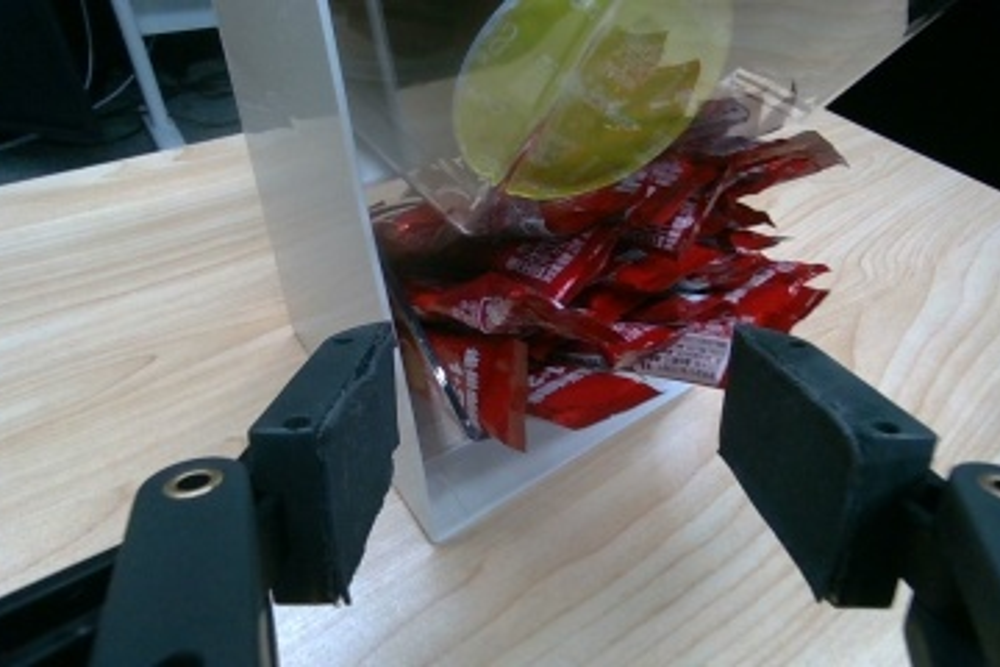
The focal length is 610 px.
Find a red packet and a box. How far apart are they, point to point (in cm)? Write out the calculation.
Red packet: at (579, 396), depth ≈ 14.5 cm
Box: at (370, 79), depth ≈ 12.9 cm
Offset in the image plane ≈ 8.4 cm
Depth offset = 14.5 − 12.9 = 1.6 cm
Total distance = √(offset in the image plane² + depth offset²) = √(8.4² + 1.6²) = 8.6 cm
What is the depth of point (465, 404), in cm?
15.6
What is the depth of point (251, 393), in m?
0.25
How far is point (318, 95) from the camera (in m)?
0.14
